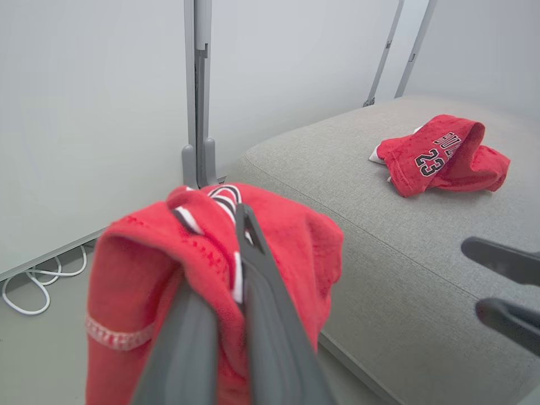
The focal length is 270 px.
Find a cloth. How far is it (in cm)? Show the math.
Position in the image: (436, 158)
Edge pixels: (440, 115), (445, 188)
Apparent span = √((445 − 440)² + (188 − 115)²) = 73 px
True span ≈ 11.1 cm
Depth = focal length × true span ÷ apparent span = 270 × 11.1 ÷ 73 = 41.1 cm
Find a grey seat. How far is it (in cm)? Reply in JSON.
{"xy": [403, 332], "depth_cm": 35.6}
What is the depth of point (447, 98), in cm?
106.4
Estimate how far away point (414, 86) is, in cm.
130.4
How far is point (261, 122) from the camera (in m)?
0.976
